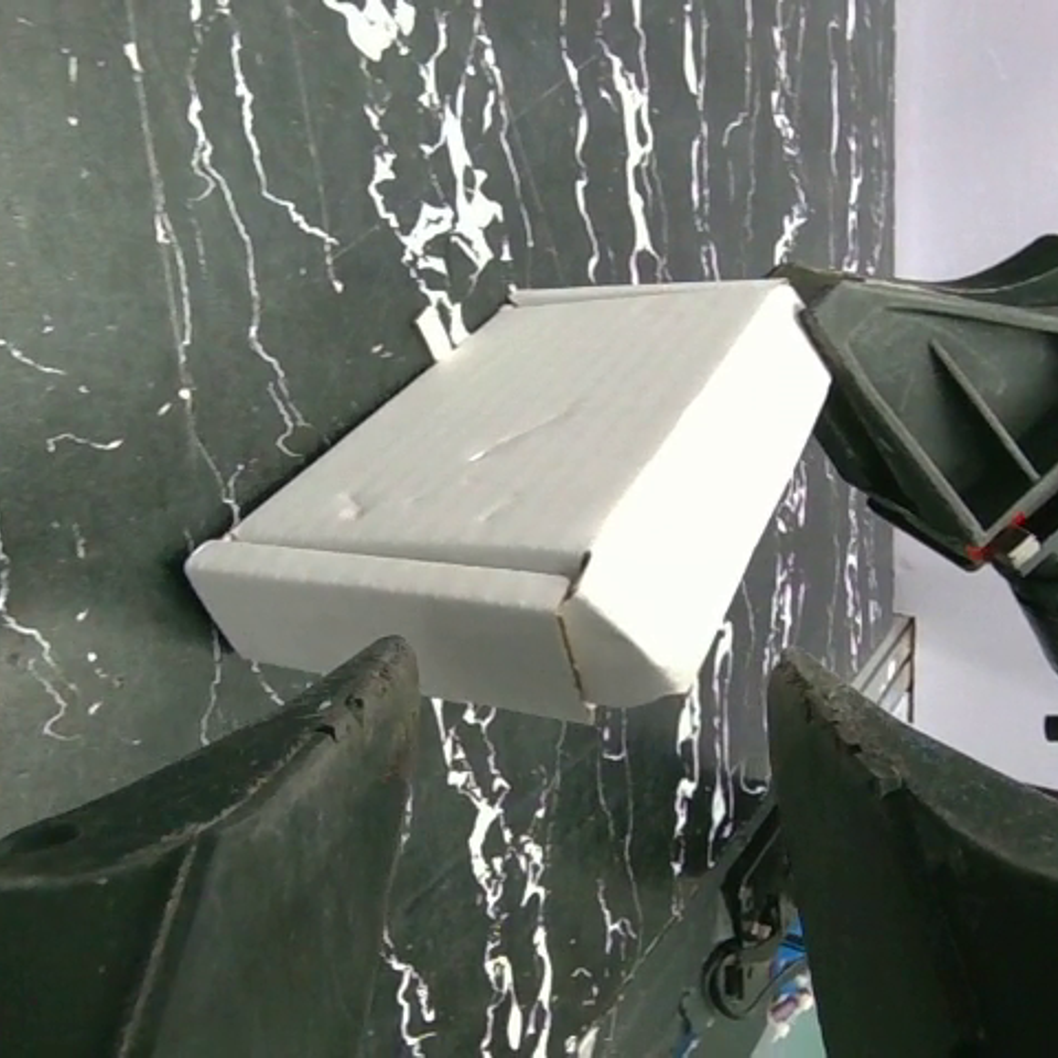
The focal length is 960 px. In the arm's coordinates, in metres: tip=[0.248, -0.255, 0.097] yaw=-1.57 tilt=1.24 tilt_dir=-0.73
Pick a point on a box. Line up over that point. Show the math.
Box: pixel (525, 523)
Spot straight below the gripper: (584, 651)
Gap right in the image ≈ 0.007 m (measured in the arm's xy plane; from this camera angle, the point appears left of the landing spot)
Gap up in the image ≈ 0.019 m
Image right, in the arm's axes = (cos(yaw), sin(yaw)) = (cos(-1.57), sin(-1.57)) = (0.001, -1.000)
Image up, in the arm's axes = (-sin(yaw), cos(yaw)) = (1.000, 0.001)
Move = gap right * image right + gap up * image up = 0.007 * (0.001, -1.000) + 0.019 * (1.000, 0.001) = (0.019, -0.007) m
Goal = tip + move = (0.248, -0.255) + (0.019, -0.007) = (0.267, -0.262) m
Length of the move = sqrt(0.019^2 + (-0.007)^2) = 0.02025 m
Lined up already (within 0.02 m)? 0.02025 >= 0.02, so no
